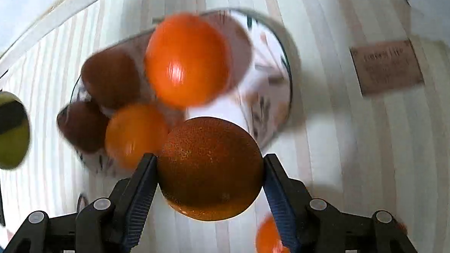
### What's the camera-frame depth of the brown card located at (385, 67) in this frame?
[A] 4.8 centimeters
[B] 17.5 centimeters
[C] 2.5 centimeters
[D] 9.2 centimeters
B

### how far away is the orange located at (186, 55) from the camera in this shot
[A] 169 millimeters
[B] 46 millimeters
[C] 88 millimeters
A

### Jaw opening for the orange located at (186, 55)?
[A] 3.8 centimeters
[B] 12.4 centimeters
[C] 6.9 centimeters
C

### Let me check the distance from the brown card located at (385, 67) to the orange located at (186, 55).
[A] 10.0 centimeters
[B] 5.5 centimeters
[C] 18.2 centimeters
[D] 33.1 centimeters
C

